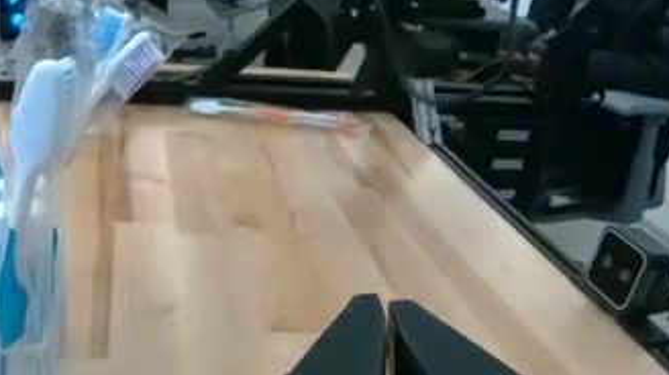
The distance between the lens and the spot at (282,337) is 12.5 inches.
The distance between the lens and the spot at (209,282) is 13.8 inches.
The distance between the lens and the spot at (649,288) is 14.6 inches.
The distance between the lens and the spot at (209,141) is 19.5 inches.
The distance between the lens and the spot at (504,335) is 13.2 inches.
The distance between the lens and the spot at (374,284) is 14.2 inches.
